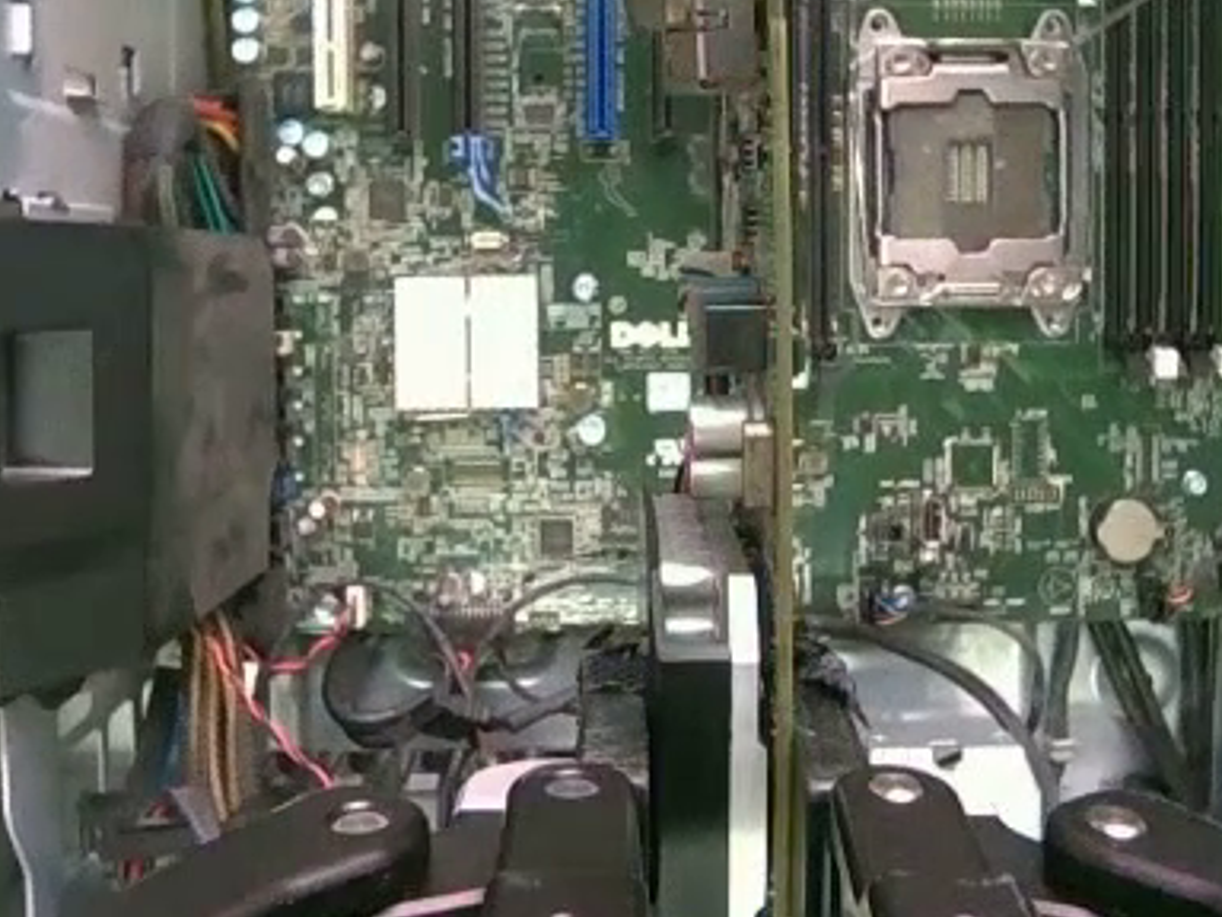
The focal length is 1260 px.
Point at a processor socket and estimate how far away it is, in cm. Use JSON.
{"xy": [965, 132], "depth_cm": 39.3}
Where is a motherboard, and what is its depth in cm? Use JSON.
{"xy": [507, 211], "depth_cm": 39.1}
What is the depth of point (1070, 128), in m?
0.394
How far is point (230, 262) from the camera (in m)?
0.330
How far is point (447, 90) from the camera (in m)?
0.390
